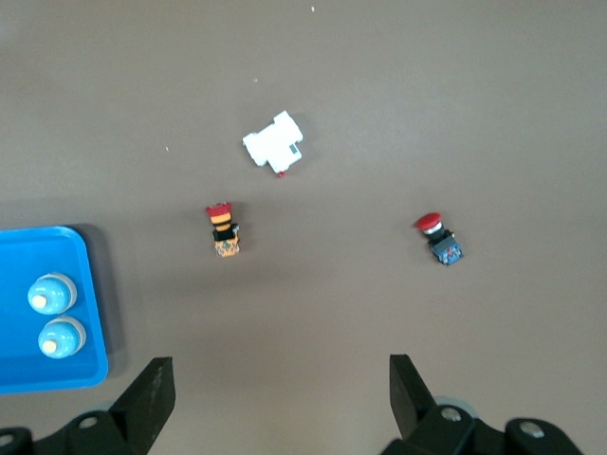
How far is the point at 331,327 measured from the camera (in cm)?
59.8

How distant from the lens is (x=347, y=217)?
22.33 inches

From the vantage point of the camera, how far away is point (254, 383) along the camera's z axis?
2.018 feet

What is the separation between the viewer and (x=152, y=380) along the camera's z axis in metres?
0.13

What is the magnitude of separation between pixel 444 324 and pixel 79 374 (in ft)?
1.97

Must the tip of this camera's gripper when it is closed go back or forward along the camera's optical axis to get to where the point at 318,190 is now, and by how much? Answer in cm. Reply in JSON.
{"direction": "forward", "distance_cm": 39.7}

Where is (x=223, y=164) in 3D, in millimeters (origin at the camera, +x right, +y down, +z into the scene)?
(-124, -98, 554)

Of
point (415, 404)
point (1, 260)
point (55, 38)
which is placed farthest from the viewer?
point (1, 260)

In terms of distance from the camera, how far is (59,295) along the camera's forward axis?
1.814 ft

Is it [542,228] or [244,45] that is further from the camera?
[542,228]

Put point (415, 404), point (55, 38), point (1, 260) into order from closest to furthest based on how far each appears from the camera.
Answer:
point (415, 404), point (55, 38), point (1, 260)

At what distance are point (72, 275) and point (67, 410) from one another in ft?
0.81

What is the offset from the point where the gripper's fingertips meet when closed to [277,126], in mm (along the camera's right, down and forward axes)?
(-29, -203, 348)

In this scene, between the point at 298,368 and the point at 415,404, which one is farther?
the point at 298,368

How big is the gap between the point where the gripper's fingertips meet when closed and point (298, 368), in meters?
0.48

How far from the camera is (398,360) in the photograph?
0.14 m

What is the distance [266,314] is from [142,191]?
273 mm

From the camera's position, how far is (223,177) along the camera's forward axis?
0.56 meters

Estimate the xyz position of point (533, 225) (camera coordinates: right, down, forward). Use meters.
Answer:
(0.355, -0.006, 0.567)

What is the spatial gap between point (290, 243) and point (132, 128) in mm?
294

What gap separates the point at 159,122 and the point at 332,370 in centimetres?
47.7

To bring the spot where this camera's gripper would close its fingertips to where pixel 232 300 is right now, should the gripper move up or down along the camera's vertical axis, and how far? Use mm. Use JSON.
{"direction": "down", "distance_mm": 56}

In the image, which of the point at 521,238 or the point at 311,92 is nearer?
the point at 311,92

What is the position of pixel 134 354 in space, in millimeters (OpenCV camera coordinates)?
(-286, 211, 608)

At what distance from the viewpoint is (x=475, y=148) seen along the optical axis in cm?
54.8

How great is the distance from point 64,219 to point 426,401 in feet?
2.03

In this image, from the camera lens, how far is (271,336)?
1.972 ft
